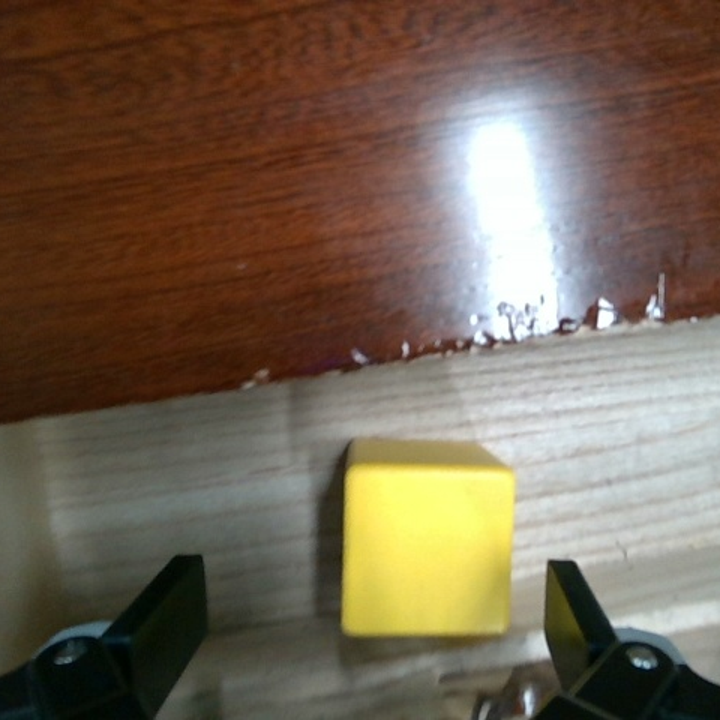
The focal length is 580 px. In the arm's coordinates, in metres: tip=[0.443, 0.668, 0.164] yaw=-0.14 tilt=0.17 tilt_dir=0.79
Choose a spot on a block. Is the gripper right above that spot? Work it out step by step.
Block: pixel (429, 534)
Spot straight below the gripper: (380, 570)
Gap right in the image ≈ 0.015 m
Gap up in the image ≈ 0.010 m
Image right, in the arm's axes = (cos(yaw), sin(yaw)) = (cos(-0.14), sin(-0.14)) = (0.990, -0.140)
Image up, in the arm's axes = (-sin(yaw), cos(yaw)) = (0.140, 0.990)
Move = gap right × image right + gap up × image up = 0.015 × (0.990, -0.140) + 0.010 × (0.140, 0.990) = (0.016, 0.008) m
Target = tip + move = (0.443, 0.668) + (0.016, 0.008) = (0.459, 0.676) m
Length of the move = √(0.016² + 0.008²) = 0.018 m
Lined up (within 0.02 m)? 0.018 < 0.02, so yes
